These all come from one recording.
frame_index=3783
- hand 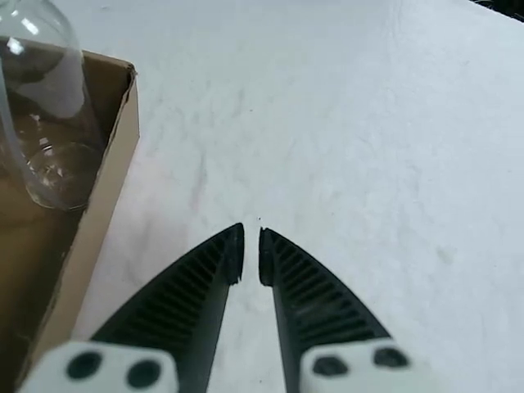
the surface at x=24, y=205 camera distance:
17.6 cm
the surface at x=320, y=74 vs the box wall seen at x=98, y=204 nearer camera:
the box wall seen at x=98, y=204
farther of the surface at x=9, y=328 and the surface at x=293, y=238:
the surface at x=293, y=238
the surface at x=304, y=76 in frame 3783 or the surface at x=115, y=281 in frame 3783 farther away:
the surface at x=304, y=76 in frame 3783
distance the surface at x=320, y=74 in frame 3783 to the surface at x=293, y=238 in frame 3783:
14.4 cm
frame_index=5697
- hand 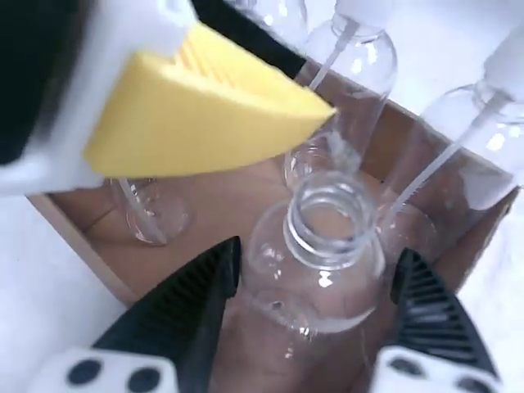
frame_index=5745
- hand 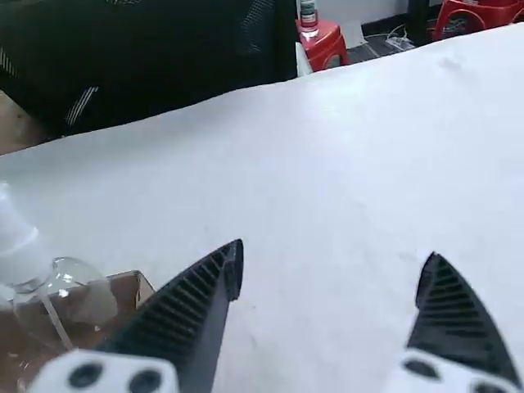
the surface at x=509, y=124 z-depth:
34.4 cm
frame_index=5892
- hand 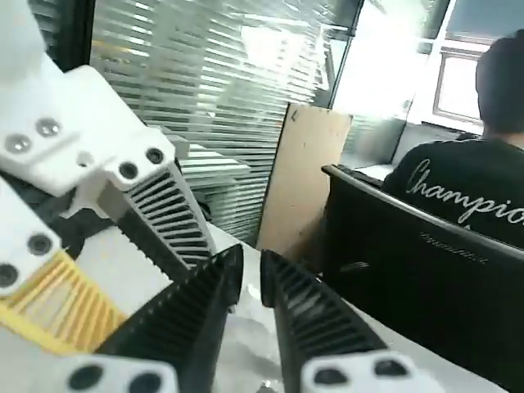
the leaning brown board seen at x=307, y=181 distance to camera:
130.7 cm
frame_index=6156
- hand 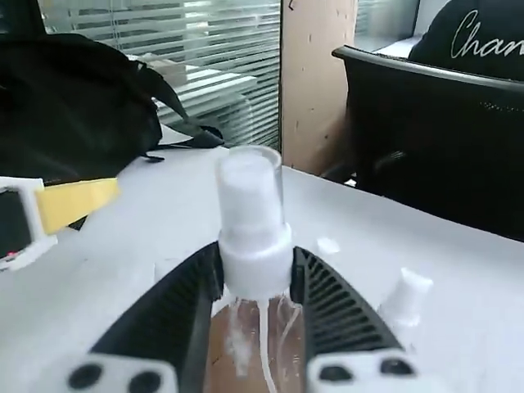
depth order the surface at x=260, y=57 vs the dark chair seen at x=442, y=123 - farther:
the surface at x=260, y=57
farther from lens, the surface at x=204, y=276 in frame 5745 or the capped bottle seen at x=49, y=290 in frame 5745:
the capped bottle seen at x=49, y=290 in frame 5745
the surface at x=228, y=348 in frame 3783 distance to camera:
16.8 cm
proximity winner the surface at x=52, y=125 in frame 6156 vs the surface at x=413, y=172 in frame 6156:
the surface at x=52, y=125 in frame 6156
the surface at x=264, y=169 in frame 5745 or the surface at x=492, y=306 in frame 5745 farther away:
the surface at x=264, y=169 in frame 5745
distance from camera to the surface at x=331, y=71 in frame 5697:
14.1 cm
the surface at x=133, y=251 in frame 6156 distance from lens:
43.1 cm
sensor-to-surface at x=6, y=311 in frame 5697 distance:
17.3 cm
